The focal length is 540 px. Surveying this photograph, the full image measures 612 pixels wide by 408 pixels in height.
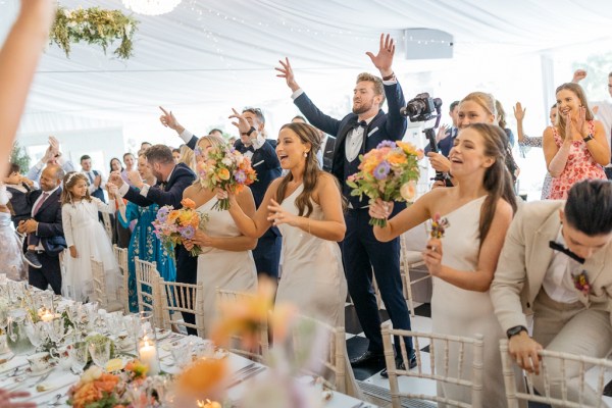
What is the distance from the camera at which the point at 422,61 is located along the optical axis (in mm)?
7660

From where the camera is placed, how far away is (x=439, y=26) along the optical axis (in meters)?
6.42

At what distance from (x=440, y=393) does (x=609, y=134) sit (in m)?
2.61

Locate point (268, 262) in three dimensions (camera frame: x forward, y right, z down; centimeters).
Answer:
(426, -29, 46)

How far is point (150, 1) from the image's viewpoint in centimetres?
488

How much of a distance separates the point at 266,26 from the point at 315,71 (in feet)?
8.32

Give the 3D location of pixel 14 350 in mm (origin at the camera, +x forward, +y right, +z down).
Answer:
(2150, -1154, 580)

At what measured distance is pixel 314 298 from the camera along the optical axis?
2.76 metres

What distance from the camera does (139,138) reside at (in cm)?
1603

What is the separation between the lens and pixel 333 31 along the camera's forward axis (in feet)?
22.3

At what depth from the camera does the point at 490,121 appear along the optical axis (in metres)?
2.90

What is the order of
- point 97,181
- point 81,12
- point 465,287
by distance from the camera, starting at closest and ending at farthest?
1. point 465,287
2. point 81,12
3. point 97,181

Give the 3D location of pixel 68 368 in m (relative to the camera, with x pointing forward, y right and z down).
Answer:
(2.02, -0.88, 0.61)

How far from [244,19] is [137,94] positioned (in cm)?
448

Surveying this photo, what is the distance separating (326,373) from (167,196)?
196 cm

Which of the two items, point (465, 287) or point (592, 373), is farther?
point (592, 373)

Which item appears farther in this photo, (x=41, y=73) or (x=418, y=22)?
(x=41, y=73)

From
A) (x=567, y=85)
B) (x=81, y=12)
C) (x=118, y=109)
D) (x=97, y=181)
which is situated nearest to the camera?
(x=567, y=85)

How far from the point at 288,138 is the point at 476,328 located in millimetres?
1377

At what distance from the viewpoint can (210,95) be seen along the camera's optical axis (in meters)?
10.8

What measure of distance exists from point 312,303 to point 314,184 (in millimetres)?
615

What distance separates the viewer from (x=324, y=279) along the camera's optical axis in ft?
9.12

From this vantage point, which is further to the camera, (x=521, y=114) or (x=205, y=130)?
(x=205, y=130)
